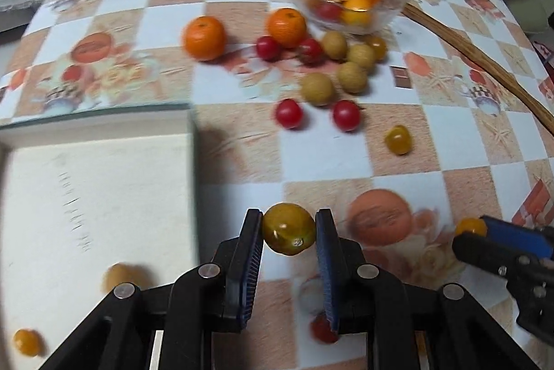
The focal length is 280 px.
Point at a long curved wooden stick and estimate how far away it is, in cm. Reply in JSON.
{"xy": [497, 70], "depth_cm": 27.0}
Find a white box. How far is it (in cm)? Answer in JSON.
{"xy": [76, 179], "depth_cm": 16.3}
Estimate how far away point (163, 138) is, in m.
0.188
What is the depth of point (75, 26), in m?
0.227
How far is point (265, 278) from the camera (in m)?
0.161
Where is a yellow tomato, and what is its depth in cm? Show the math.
Location: (289, 228)
Endpoints: (289, 203), (289, 256)
Size in pixels = 256 - 203 = 53 px
True size ≈ 2.3 cm
Depth = focal length × true size / size in pixels = 280 × 2.3 / 53 = 12.2 cm
